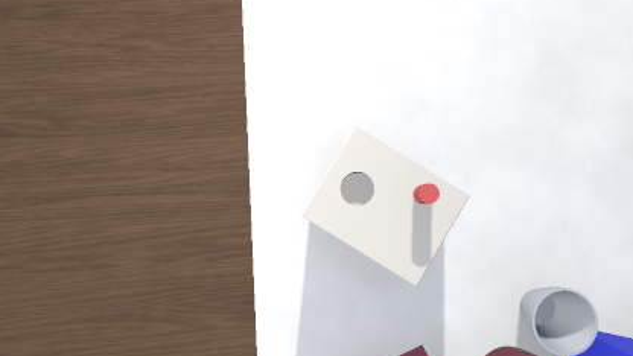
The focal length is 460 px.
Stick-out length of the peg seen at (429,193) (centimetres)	2.3 centimetres
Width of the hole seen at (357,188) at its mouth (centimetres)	2.2 centimetres
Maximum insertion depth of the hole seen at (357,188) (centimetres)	1.2 centimetres
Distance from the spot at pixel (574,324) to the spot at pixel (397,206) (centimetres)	17.1 centimetres
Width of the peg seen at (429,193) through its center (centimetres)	1.2 centimetres
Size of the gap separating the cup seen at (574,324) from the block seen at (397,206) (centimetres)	8.5 centimetres
